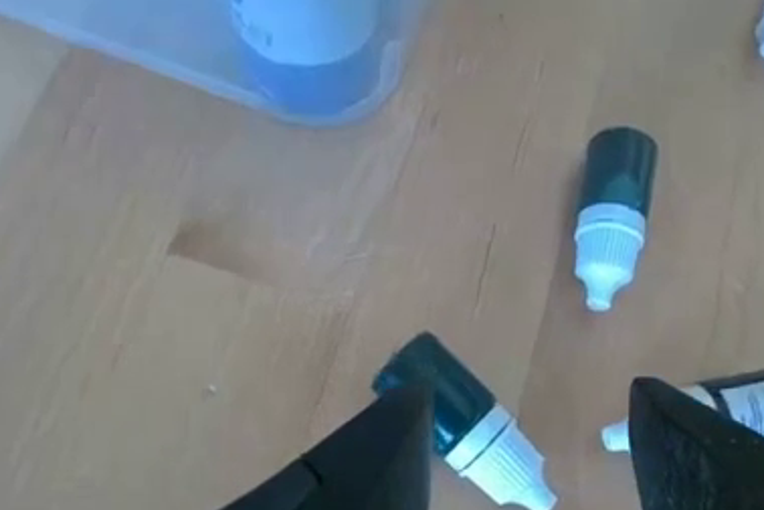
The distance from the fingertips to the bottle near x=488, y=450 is 0.033 metres.
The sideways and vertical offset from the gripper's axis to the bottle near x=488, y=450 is 0.005 metres to the left and 0.020 metres down.
